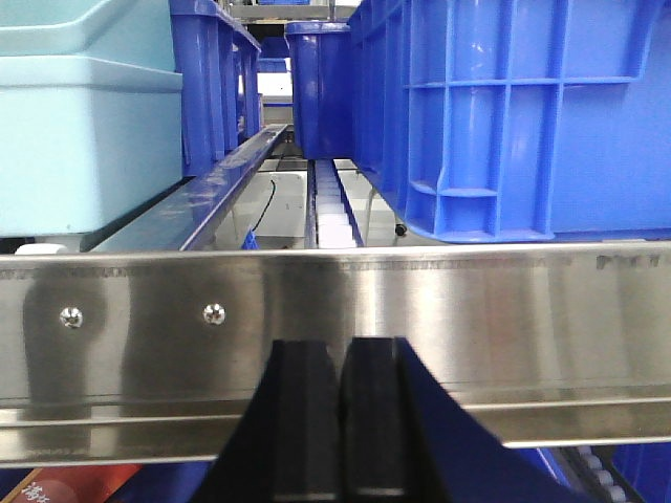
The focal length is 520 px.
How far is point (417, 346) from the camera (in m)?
0.221
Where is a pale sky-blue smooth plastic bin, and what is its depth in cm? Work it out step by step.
Pixel: (89, 126)
Edge pixels: (90, 58), (90, 231)
Size in the image = 231 - 58 = 173 px
Actual size ≈ 9.8 cm
Depth = focal length × actual size / size in the image = 520 × 9.8 / 173 = 29.5 cm
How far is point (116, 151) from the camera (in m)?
0.336
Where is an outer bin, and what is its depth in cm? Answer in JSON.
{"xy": [320, 51], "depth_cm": 65.9}
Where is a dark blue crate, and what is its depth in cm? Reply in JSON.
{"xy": [215, 49], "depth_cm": 54.3}
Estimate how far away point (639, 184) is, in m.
0.279
